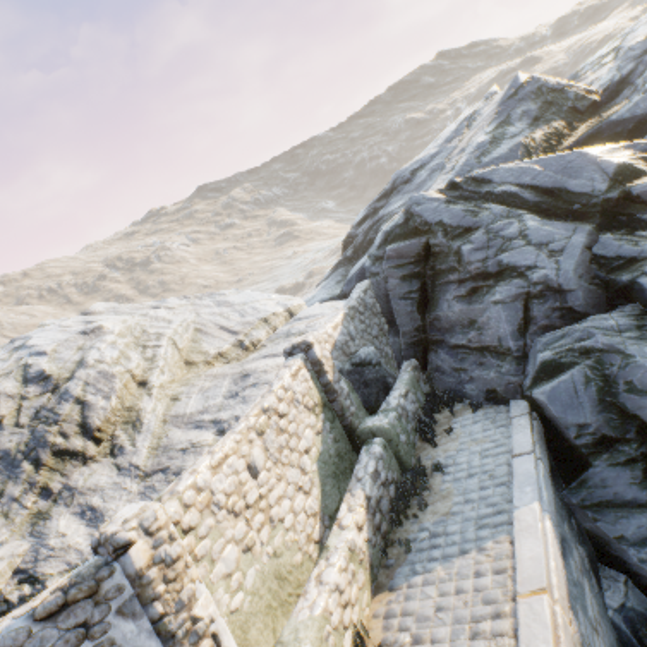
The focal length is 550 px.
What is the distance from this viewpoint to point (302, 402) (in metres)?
10.7

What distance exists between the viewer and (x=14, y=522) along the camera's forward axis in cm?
1113

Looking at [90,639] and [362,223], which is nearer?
[90,639]

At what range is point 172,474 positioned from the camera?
11.0 metres

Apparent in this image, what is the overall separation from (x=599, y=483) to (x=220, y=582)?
6.84 metres

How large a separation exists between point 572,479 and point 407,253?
20.1 ft

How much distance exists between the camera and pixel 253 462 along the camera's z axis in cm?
863

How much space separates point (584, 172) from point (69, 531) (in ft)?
43.1

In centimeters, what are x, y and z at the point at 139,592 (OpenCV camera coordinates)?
(-200, 285, 603)

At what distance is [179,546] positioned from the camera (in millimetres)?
6440

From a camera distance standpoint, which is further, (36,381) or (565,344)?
(36,381)

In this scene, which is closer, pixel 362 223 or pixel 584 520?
pixel 584 520

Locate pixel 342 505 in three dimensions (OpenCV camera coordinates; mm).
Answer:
(245, 2943, 9501)

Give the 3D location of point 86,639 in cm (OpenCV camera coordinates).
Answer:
(-254, 332, 597)

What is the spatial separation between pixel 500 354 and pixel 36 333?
52.2ft

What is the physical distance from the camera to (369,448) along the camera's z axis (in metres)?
10.9

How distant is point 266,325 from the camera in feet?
62.8

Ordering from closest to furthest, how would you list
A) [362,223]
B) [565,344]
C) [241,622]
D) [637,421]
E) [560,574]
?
1. [241,622]
2. [560,574]
3. [637,421]
4. [565,344]
5. [362,223]

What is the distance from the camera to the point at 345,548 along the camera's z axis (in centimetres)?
847

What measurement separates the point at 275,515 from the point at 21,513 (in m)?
6.20

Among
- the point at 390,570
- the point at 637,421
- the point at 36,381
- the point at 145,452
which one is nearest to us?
the point at 390,570

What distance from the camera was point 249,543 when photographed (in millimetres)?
7904

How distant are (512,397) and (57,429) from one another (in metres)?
10.4
